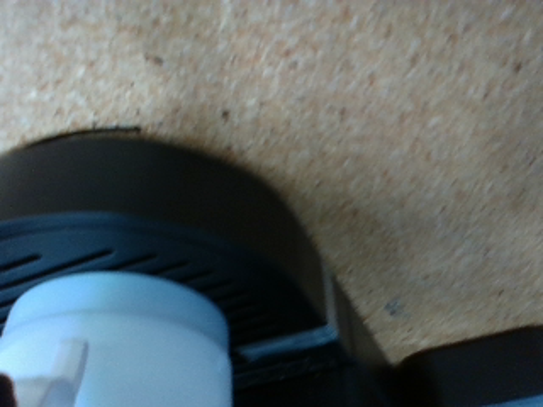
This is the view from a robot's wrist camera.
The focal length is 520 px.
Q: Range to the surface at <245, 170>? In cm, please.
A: I'd estimate 15 cm.
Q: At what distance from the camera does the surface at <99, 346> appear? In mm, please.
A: 125 mm or so.
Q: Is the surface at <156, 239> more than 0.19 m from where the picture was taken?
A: no
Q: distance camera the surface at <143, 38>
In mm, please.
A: Estimated at 121 mm.
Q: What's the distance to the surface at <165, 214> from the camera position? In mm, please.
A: Roughly 125 mm.
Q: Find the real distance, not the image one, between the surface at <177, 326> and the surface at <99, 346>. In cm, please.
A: Close to 2 cm.
